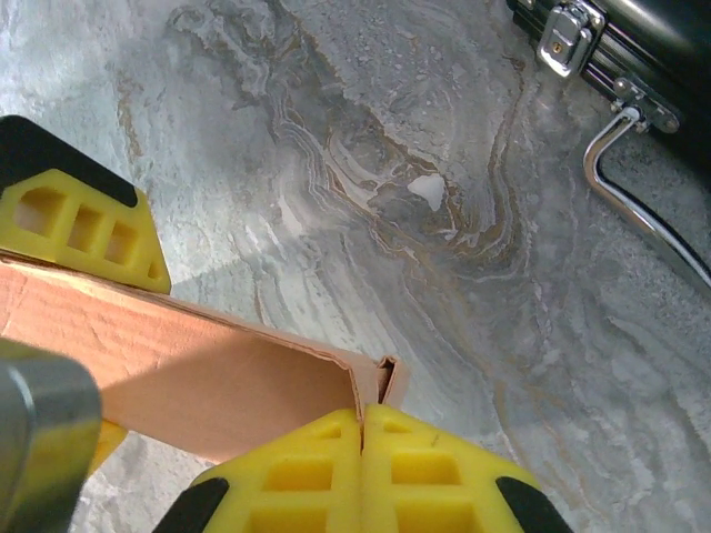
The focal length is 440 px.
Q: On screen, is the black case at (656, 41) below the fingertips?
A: No
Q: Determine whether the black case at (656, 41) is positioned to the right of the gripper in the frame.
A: Yes
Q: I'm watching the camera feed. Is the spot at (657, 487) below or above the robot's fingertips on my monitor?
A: Below
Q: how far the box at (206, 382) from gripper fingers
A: 46 millimeters
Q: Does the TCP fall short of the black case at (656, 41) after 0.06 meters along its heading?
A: Yes
